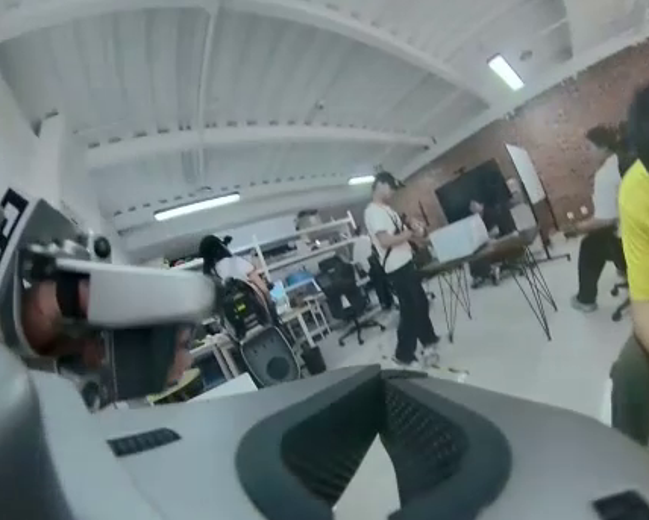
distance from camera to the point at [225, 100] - 201.0 centimetres
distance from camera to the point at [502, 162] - 312.2 centimetres
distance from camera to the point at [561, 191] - 237.7 centimetres
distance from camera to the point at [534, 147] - 255.7 centimetres
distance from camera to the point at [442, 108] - 296.4 centimetres
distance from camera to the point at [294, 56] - 172.7 centimetres
